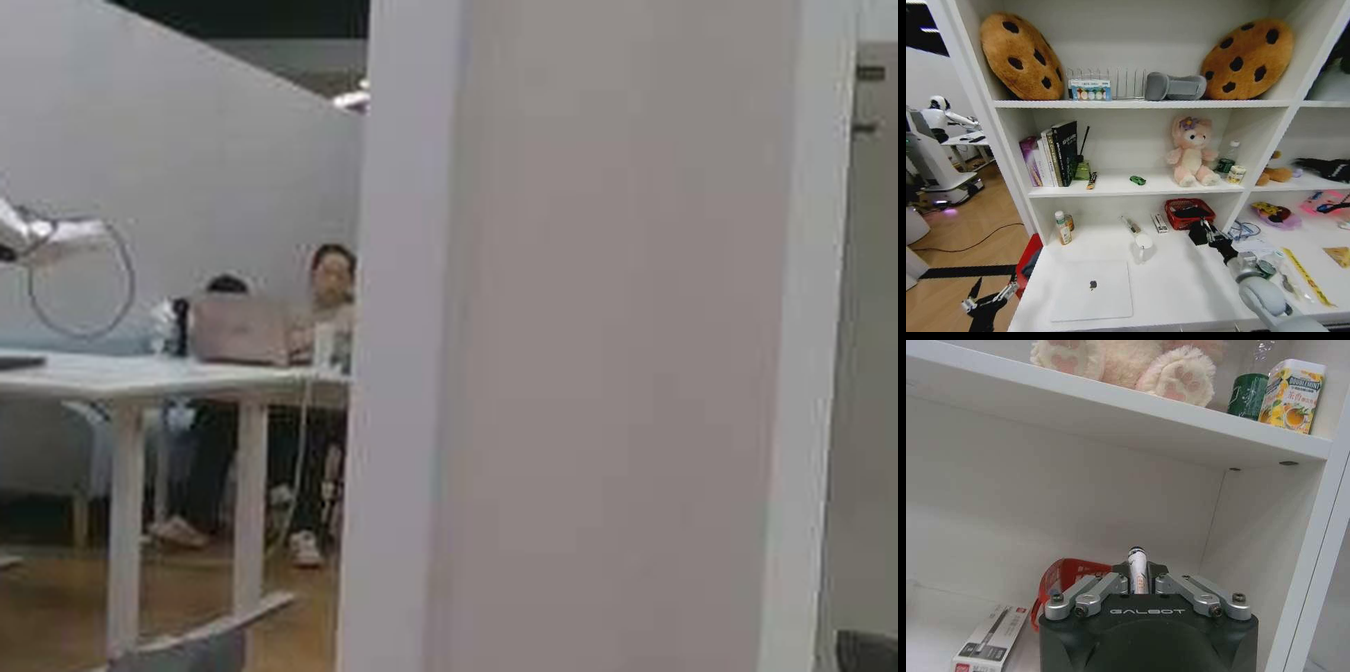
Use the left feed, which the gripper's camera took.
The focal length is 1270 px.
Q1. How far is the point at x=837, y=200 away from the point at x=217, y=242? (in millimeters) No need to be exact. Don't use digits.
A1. Five thousand seven hundred seventy-seven millimetres.

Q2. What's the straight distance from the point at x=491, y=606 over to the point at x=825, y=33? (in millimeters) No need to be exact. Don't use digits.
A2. Four hundred six millimetres.

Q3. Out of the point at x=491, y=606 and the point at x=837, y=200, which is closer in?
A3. The point at x=837, y=200.

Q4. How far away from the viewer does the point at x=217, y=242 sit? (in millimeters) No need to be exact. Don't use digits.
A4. Six thousand forty millimetres.

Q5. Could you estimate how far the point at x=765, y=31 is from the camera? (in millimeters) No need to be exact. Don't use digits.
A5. Six hundred sixty millimetres.

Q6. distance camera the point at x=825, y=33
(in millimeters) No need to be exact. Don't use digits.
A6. Four hundred eight millimetres.

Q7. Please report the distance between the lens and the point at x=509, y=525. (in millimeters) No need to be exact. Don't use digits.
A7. Seven hundred nine millimetres.

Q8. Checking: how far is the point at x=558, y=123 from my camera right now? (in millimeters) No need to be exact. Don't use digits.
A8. Six hundred ninety-five millimetres.

